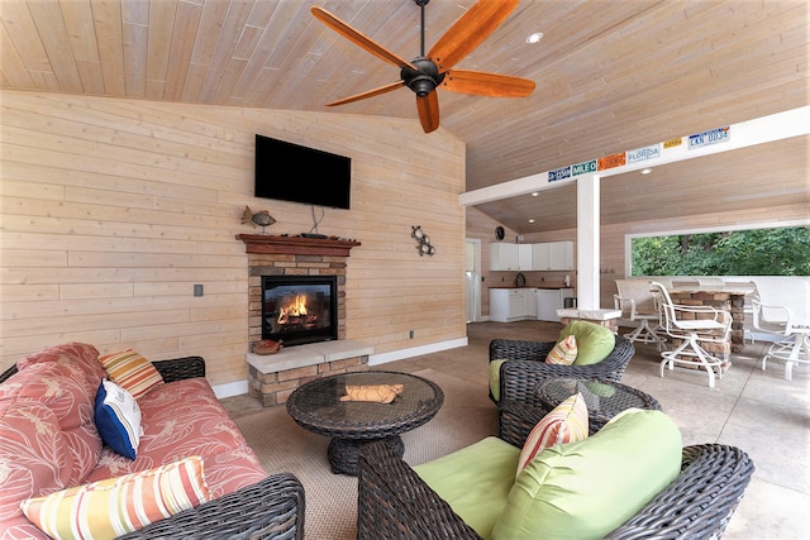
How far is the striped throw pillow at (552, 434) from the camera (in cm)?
108.4
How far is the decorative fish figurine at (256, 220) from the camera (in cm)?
345.1
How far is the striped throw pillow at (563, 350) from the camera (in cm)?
242.8
